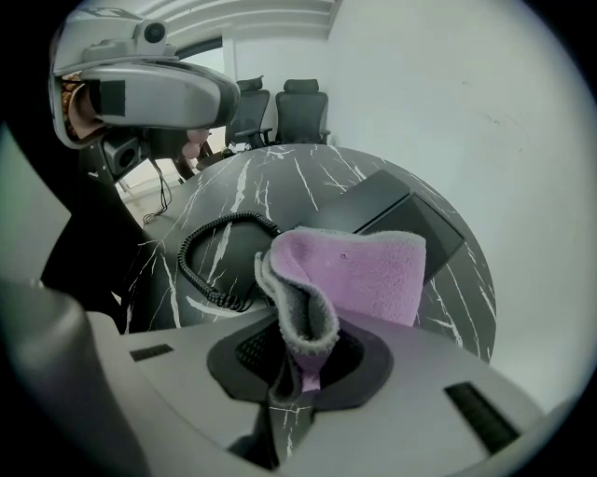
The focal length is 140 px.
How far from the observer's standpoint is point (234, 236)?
206 mm

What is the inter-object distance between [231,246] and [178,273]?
8.9cm

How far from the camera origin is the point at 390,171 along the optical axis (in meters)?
0.381

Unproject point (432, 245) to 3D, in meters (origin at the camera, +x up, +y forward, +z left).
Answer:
(-0.008, 0.101, -0.118)

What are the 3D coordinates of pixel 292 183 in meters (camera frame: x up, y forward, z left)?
(0.122, 0.305, 0.022)

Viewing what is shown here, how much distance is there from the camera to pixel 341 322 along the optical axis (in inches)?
2.85

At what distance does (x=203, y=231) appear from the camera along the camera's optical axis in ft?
0.655

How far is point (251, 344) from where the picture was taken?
6.0 centimetres

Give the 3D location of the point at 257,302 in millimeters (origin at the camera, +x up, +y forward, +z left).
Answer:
(-75, 149, 51)

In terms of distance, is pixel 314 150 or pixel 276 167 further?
pixel 314 150

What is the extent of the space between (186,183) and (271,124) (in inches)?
54.93

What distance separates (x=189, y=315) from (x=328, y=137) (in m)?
1.616

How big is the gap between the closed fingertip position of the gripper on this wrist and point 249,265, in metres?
0.097

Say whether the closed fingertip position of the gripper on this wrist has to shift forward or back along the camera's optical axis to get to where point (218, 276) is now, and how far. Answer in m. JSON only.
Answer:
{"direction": "forward", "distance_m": 0.059}

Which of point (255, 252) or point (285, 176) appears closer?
point (255, 252)

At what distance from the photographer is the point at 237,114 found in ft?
3.369

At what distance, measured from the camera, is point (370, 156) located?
18.07 inches

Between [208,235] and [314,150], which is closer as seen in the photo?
[208,235]

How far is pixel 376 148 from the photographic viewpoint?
666 mm

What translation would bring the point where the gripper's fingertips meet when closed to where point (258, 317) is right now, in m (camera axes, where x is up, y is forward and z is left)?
(0.004, -0.029, 0.020)

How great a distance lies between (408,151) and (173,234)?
0.811 metres

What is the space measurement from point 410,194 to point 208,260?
26.7 centimetres

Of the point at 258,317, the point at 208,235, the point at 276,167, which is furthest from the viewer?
the point at 276,167

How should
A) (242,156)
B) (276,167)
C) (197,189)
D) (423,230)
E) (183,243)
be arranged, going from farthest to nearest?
(242,156) → (276,167) → (197,189) → (183,243) → (423,230)

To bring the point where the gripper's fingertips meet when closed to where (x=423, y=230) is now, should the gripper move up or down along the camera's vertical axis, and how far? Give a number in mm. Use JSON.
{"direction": "up", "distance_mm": 59}

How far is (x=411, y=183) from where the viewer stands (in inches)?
13.80

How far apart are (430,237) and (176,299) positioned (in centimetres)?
29.5
